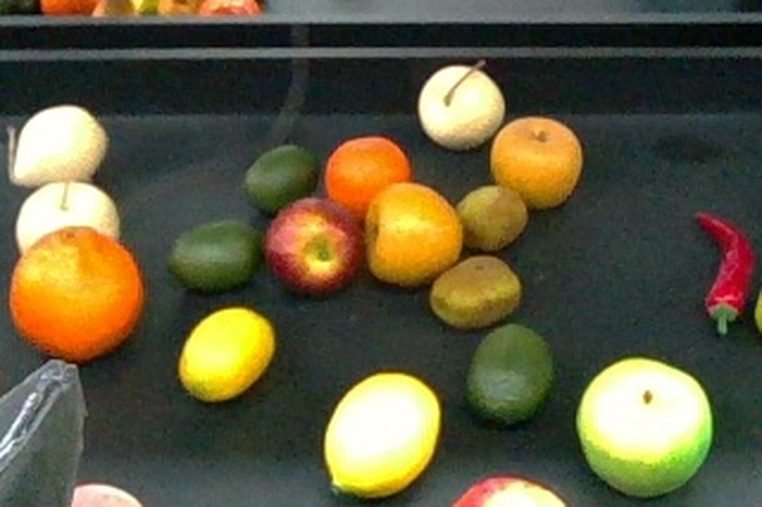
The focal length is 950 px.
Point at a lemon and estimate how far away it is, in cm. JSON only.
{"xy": [232, 343], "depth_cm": 66.3}
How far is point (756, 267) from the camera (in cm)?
81.4
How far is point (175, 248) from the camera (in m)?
0.783
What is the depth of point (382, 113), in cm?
108.5
